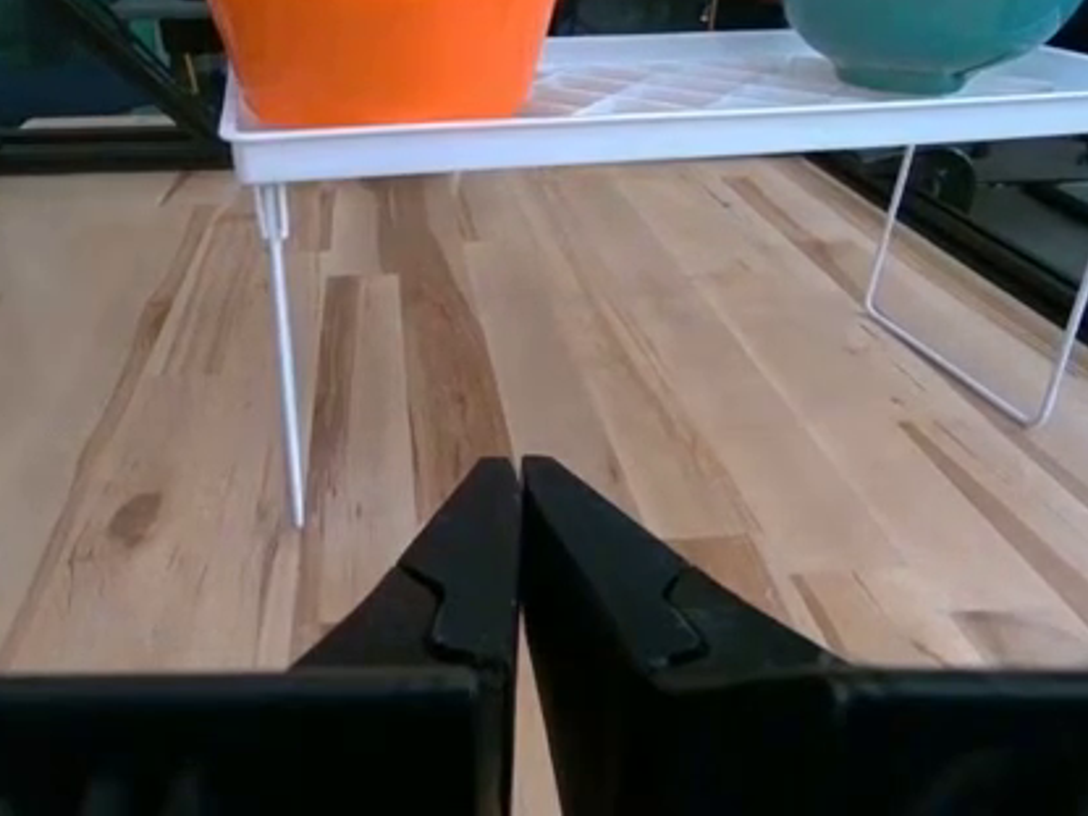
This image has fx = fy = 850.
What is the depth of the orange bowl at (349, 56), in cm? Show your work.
Actual span ~ 10.2 cm
Edges: (227, 50), (539, 47)
Span in pixels = sqrt((539 - 227)**2 + (50 - 47)**2) = 312 px
Distance from the camera = focal length * actual span / span in pixels = 850 * 10.2 / 312 = 27.8 cm
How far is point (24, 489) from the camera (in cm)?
35.0
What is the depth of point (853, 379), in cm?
42.2
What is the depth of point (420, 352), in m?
0.447
